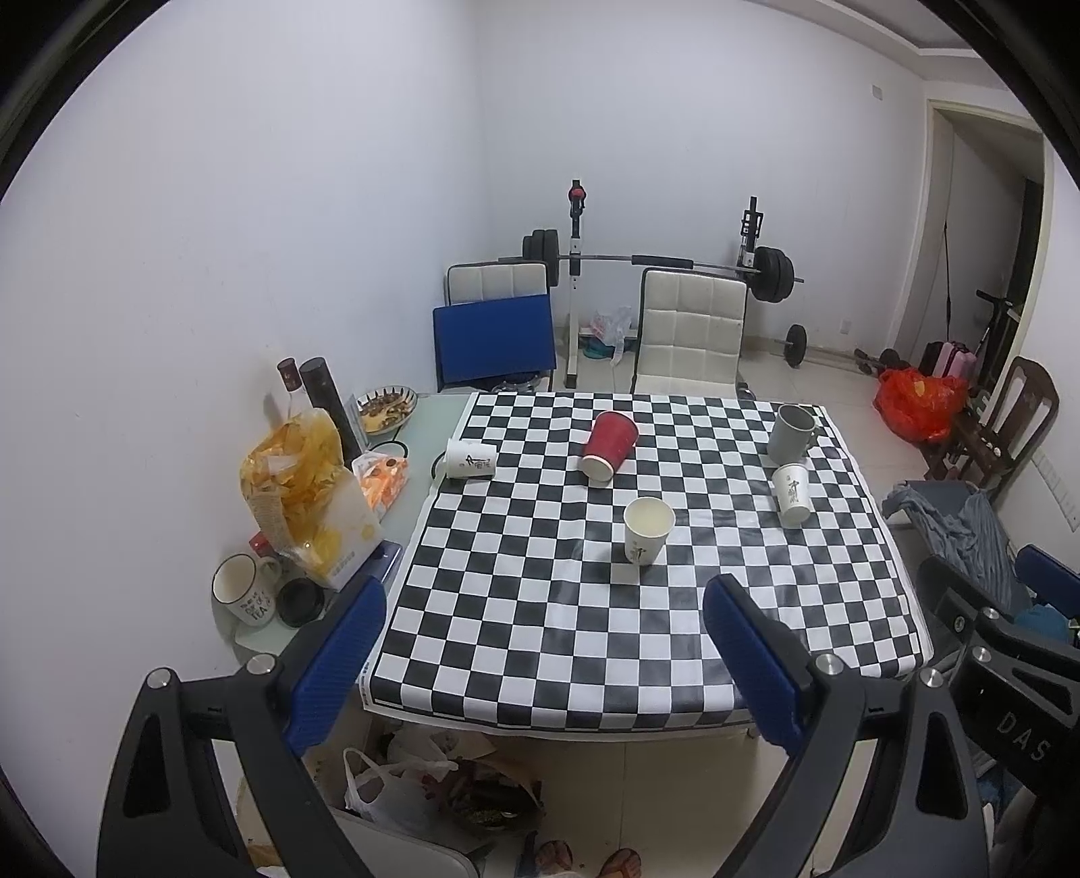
Input: Imagine wiping the image blank with a sideways stroke beginning at the left border. Does the grey mug at <794, 431> vanish ahead of the centre point?
Output: No.
Input: If you numbered the grey mug at <794, 431> and the white mug at <240, 595> from left to right, which would get number 1: the grey mug at <794, 431> or the white mug at <240, 595>?
Output: The white mug.
Input: Moving the red paper cup at <609, 440> only sideways to close the gap with the white mug at <240, 595>, does it go right or left?
Output: Left.
